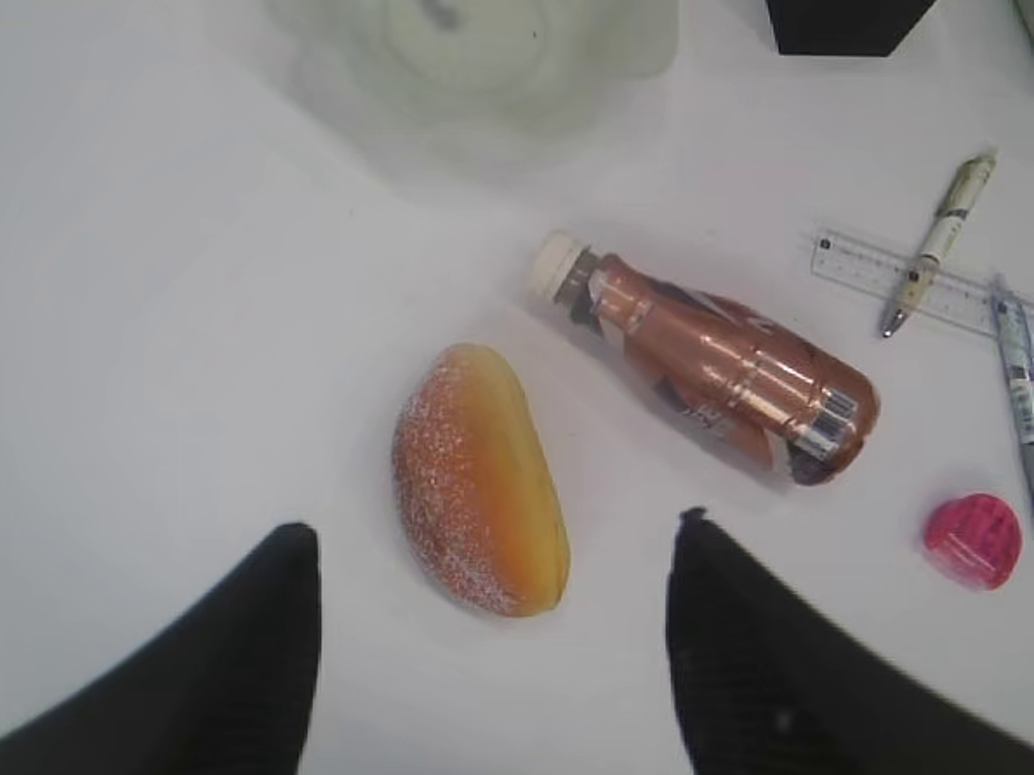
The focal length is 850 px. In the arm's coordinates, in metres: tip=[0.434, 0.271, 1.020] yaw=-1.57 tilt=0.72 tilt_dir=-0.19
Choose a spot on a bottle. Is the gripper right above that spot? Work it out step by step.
Bottle: at (730, 369)
Going straight down, the gripper lands at: (382, 633)
Error right in the image ~ 0.141 m
Error up in the image ~ 0.110 m
Image right, in the arm's axes = (cos(yaw), sin(yaw)) = (cos(-1.57), sin(-1.57)) = (0.001, -1.000)
Image up, in the arm's axes = (-sin(yaw), cos(yaw)) = (1.000, 0.001)
Move = error right * image right + error up * image up = 0.141 * (0.001, -1.000) + 0.110 * (1.000, 0.001) = (0.110, -0.141) m
Target = tip + move = (0.434, 0.271) + (0.110, -0.141) = (0.544, 0.130) m
Distance to move = sqrt(0.110**2 + (-0.141)**2) = 0.179 m
Lined up (within 0.02 m)? 0.179 >= 0.02, so no
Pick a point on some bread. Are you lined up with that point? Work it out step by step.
Bread: at (475, 490)
Going straight down, the gripper lands at: (382, 633)
Error right in the image ~ 0.029 m
Error up in the image ~ 0.050 m
Image right, in the arm's axes = (cos(yaw), sin(yaw)) = (cos(-1.57), sin(-1.57)) = (0.001, -1.000)
Image up, in the arm's axes = (-sin(yaw), cos(yaw)) = (1.000, 0.001)
Move = error right * image right + error up * image up = 0.029 * (0.001, -1.000) + 0.050 * (1.000, 0.001) = (0.050, -0.029) m
Target = tip + move = (0.434, 0.271) + (0.050, -0.029) = (0.484, 0.242) m
Distance to move = sqrt(0.050**2 + (-0.029)**2) = 0.058 m
Lined up (within 0.02 m)? 0.058 >= 0.02, so no
